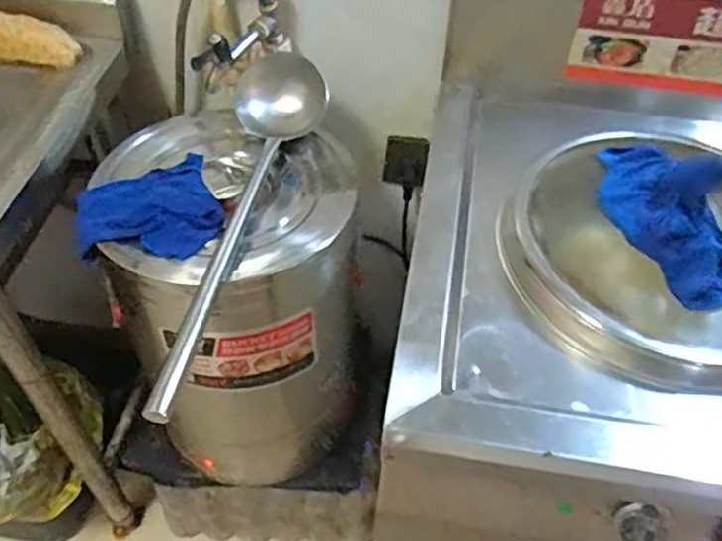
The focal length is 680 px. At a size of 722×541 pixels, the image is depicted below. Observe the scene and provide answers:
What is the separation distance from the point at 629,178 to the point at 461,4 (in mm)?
308

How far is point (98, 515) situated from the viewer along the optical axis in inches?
49.13

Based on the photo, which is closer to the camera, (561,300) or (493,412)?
(493,412)

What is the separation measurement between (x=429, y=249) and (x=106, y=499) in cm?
79.3

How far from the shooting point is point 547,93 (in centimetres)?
87.3

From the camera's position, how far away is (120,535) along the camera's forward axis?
48.48 inches

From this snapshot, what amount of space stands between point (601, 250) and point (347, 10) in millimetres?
451

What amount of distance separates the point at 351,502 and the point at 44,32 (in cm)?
82.7

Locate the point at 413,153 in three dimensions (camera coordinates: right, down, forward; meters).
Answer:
(0.079, -0.176, 1.019)

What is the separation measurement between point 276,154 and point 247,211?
11.3cm

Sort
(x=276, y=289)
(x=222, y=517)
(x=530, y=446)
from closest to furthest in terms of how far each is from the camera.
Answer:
(x=530, y=446)
(x=276, y=289)
(x=222, y=517)

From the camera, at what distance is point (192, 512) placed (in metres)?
1.161

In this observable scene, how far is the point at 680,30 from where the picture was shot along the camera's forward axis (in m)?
0.780

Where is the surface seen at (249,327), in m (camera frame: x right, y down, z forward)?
(-0.130, 0.066, 0.791)

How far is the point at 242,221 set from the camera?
2.500 feet

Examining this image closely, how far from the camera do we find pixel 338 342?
0.941 meters

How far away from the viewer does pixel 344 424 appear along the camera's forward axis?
1025 millimetres

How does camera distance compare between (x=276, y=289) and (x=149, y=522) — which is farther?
(x=149, y=522)

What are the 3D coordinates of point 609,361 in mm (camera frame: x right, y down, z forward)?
(238, 87, 646)

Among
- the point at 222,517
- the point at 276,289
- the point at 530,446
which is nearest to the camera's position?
the point at 530,446

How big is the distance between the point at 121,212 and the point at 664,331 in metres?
0.577

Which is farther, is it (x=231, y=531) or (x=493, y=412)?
(x=231, y=531)

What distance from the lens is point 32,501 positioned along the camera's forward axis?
3.462ft
